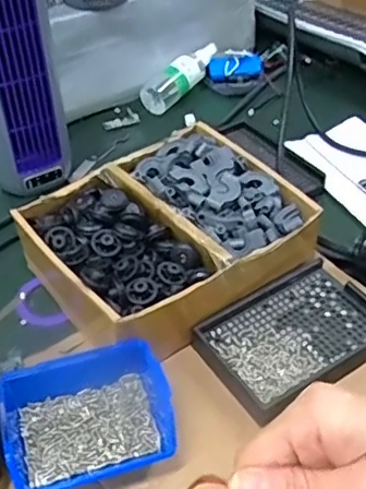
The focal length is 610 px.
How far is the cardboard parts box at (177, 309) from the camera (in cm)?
52.8
